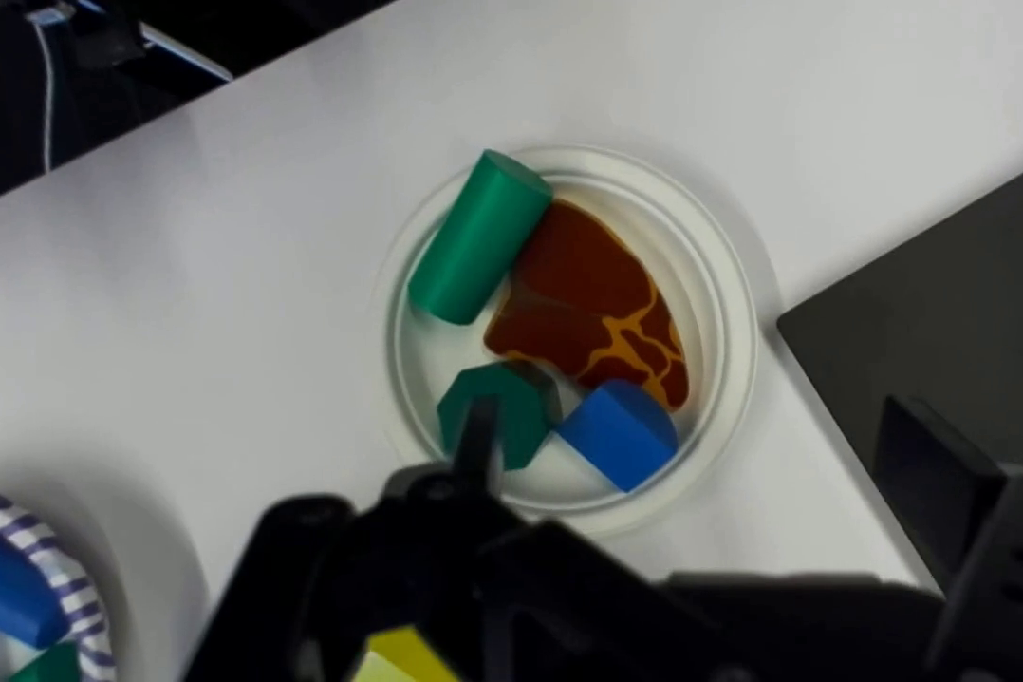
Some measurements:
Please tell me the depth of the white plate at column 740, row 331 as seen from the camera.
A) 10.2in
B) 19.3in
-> A)
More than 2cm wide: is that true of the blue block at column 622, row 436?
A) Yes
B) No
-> A)
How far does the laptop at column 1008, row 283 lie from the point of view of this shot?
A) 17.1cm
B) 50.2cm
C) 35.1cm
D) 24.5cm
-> D)
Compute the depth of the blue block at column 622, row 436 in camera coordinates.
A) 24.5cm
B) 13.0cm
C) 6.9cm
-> A)
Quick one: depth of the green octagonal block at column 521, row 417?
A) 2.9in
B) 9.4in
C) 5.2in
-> B)
